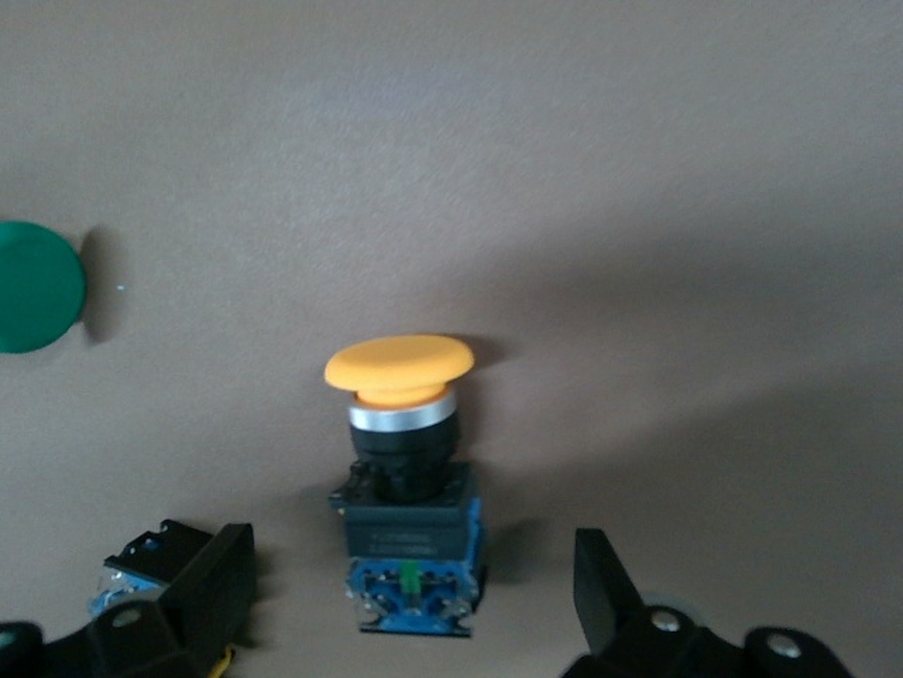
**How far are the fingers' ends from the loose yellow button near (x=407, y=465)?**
3.7 centimetres.

